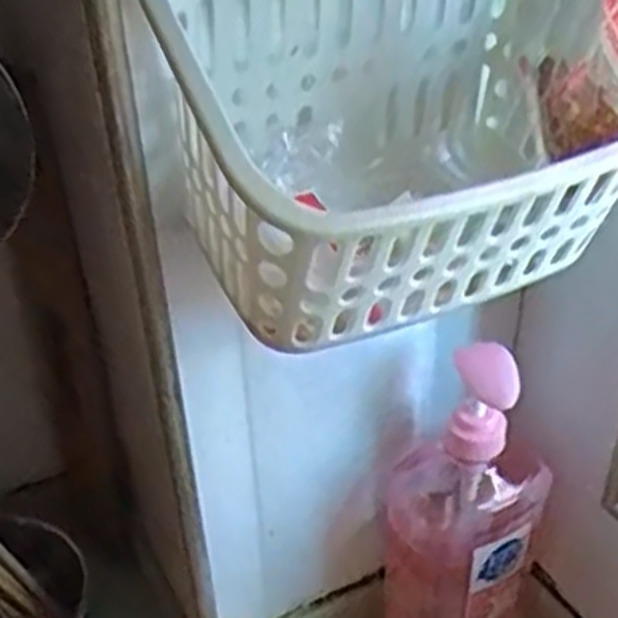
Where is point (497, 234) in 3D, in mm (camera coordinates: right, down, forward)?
(77, -29, 409)

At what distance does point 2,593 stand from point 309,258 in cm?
45.7

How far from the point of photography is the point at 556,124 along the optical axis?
447mm

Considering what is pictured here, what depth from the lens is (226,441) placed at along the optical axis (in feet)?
1.836

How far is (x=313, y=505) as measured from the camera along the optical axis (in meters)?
0.629

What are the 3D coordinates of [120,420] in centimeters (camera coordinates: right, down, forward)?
(-16.1, 9.6, 81.1)

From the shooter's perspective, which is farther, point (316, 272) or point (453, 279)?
point (453, 279)

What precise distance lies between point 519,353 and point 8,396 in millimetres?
408

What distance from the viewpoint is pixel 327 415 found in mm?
587

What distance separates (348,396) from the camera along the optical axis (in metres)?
0.585

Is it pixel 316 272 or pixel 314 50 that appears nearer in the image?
pixel 316 272

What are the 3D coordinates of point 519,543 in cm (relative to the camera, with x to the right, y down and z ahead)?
(13.6, 15.1, 60.6)

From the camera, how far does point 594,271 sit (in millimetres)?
608

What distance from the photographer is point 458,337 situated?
598 millimetres

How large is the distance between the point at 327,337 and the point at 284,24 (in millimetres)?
134

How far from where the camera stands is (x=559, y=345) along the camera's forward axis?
627 mm

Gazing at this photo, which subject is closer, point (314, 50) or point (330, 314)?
point (330, 314)

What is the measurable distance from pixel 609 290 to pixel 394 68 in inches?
8.66

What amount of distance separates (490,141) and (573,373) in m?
0.181

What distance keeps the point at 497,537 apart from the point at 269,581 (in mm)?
165

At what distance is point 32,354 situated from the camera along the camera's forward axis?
76.7 cm
